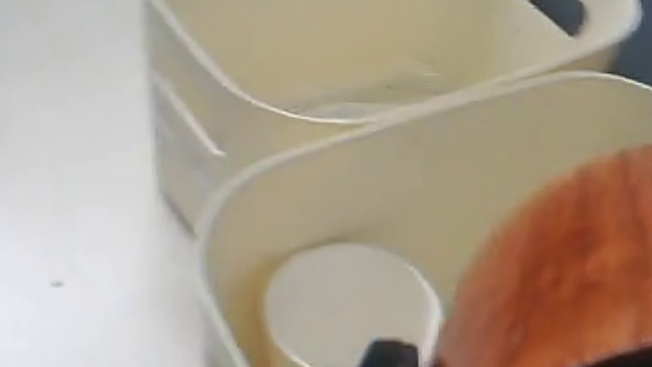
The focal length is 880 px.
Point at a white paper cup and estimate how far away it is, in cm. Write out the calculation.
Location: (338, 297)
Edge pixels: (272, 365), (423, 275)
Size in pixels = √((423 − 272)² + (365 − 275)²) = 176 px
True size ≈ 7.5 cm
Depth = focal length × true size / size in pixels = 880 × 7.5 / 176 = 37.5 cm
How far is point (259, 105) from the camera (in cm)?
36.7
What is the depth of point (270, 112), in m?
0.37
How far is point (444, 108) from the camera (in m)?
0.38
